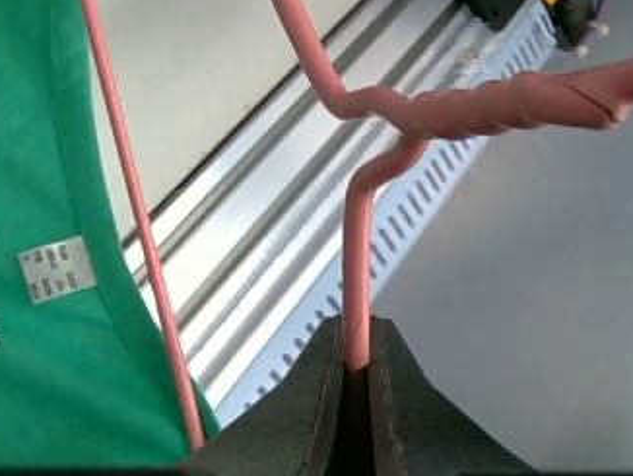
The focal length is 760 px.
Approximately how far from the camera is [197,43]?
15.26 inches

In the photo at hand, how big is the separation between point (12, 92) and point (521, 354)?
1.228 feet

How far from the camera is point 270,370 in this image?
409 millimetres

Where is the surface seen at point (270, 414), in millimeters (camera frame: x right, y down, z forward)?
(-5, 22, 94)

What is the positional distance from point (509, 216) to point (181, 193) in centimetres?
25.6

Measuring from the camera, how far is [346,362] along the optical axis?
0.115 m

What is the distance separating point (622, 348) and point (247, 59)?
1.342 ft

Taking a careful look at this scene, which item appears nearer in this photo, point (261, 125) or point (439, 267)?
point (261, 125)

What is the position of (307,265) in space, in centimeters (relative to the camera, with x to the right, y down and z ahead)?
(-0.4, 1.5, 42.5)

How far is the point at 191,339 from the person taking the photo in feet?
1.246

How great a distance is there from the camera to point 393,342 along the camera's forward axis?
125 mm

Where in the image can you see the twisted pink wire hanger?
(488, 109)

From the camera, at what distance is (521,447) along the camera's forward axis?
0.536 metres

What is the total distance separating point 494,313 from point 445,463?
1.505 ft

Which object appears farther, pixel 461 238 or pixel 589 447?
pixel 589 447

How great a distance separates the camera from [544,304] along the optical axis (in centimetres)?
55.8

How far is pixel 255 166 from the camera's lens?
0.406 metres

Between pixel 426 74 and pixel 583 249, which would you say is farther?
pixel 583 249
